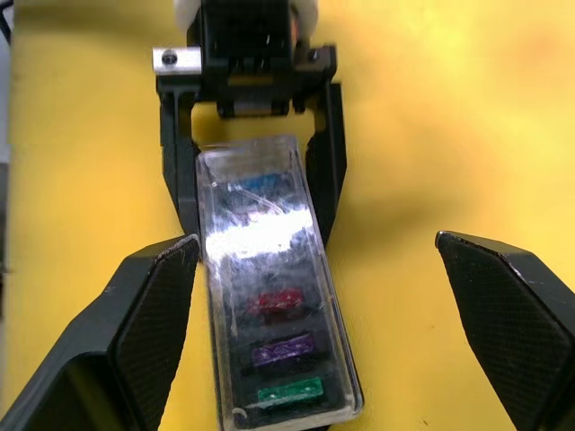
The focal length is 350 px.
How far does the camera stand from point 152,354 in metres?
0.069

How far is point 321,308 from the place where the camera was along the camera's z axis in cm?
11.8

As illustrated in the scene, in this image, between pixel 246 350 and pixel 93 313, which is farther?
pixel 246 350

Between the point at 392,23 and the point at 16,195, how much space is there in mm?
242

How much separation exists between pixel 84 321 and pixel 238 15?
123mm

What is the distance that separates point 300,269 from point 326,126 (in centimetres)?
6.7

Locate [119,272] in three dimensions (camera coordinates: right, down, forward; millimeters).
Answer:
(-34, 12, 72)

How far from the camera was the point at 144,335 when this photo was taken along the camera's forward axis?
6.6 cm

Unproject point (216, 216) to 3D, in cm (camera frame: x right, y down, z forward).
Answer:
(-2.6, 0.1, 13.2)

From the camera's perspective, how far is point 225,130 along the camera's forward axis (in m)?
0.182

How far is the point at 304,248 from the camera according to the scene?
12.7cm

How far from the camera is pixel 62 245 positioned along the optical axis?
145mm

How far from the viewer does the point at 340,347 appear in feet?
0.370

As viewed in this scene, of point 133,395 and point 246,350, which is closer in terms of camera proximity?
point 133,395

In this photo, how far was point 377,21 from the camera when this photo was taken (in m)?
0.239

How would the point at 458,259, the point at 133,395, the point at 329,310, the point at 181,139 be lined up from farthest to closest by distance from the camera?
the point at 181,139
the point at 329,310
the point at 458,259
the point at 133,395

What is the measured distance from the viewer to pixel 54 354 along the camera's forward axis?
0.186 ft

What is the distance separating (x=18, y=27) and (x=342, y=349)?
245 mm

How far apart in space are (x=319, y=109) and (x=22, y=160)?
0.138 metres

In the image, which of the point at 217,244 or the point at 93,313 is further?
the point at 217,244

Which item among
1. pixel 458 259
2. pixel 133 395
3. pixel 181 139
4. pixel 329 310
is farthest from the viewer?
pixel 181 139

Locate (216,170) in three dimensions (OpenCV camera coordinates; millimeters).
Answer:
(-27, -17, 139)

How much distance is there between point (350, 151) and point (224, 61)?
0.078 metres
